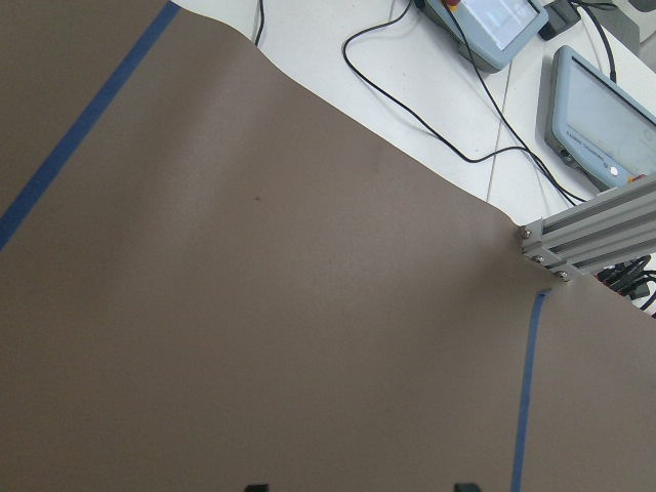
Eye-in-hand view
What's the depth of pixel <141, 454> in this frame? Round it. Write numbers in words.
twenty-six centimetres
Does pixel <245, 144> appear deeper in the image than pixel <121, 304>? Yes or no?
yes
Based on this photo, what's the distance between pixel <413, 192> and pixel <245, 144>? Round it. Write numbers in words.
fifteen centimetres
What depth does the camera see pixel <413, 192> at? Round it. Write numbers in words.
forty-two centimetres
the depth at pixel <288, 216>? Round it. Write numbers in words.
thirty-five centimetres
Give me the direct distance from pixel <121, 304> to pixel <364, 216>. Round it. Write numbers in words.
nineteen centimetres
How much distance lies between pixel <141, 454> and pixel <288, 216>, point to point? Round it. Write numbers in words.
eighteen centimetres
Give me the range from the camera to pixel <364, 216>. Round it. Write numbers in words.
thirty-eight centimetres
